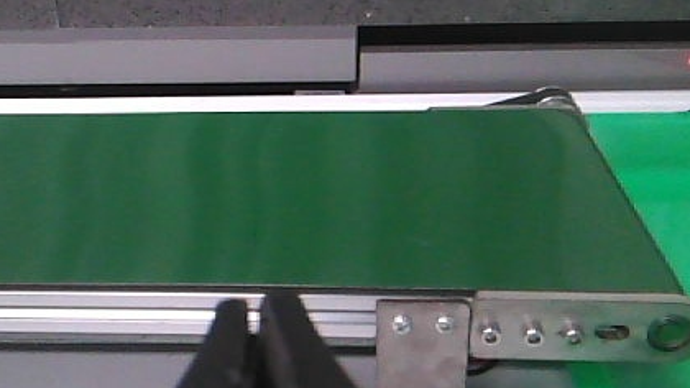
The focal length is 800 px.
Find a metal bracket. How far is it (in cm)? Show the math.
Position in the image: (423, 334)
Opposite edges: (377, 370), (465, 370)
Size in the image = 465 - 377 = 88 px
Actual size ≈ 3.4 cm
Distance from the camera = focal length * actual size / size in the image = 800 * 3.4 / 88 = 30.9 cm
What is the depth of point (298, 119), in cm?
42.9
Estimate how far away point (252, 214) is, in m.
0.353
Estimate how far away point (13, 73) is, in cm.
64.4
